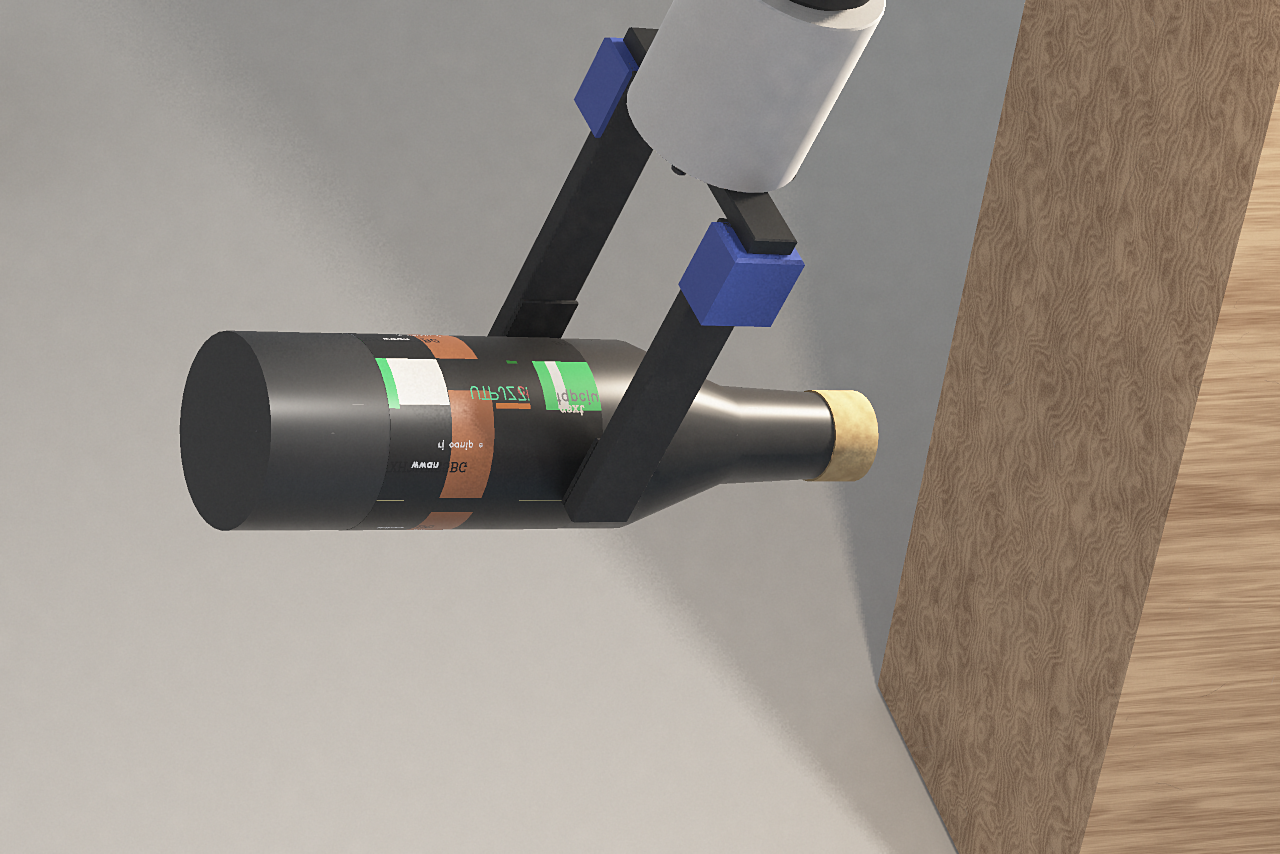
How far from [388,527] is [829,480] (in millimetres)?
168

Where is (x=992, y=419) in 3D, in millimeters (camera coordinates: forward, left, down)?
(2457, -210, -4)

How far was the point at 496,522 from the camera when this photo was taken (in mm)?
1272

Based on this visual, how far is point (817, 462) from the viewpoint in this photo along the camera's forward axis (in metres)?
1.338

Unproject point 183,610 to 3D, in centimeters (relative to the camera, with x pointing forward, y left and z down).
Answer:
(264.0, 29.2, 11.8)

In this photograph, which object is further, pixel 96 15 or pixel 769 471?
pixel 96 15

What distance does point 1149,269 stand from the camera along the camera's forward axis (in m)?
2.229

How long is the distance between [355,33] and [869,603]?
776mm

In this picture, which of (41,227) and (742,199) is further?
(41,227)

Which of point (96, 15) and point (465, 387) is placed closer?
point (465, 387)

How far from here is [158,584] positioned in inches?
104.67

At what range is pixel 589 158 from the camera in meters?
1.261

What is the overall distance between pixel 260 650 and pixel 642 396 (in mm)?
1411

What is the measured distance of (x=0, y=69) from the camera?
315.2 centimetres

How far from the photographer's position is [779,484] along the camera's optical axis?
2.844 metres

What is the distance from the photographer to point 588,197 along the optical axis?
1272 mm

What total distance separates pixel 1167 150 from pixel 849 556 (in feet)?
2.124
